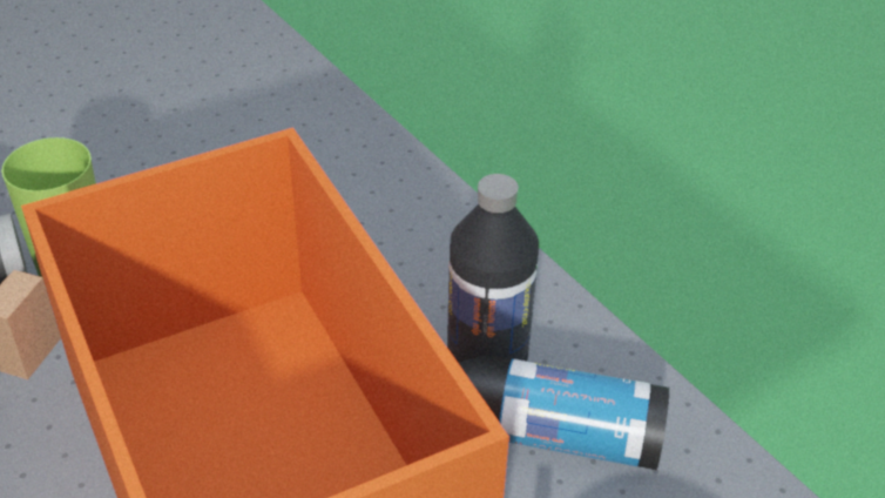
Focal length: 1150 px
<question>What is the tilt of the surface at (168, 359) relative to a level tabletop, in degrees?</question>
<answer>0 degrees</answer>
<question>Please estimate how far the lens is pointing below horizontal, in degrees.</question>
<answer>43 degrees</answer>
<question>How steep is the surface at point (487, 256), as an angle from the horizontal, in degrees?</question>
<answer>59 degrees</answer>
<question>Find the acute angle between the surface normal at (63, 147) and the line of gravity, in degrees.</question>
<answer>89 degrees</answer>
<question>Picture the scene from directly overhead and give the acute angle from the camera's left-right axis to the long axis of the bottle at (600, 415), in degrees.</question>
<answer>12 degrees</answer>
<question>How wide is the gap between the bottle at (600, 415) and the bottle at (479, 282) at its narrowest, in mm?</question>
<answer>9 mm</answer>
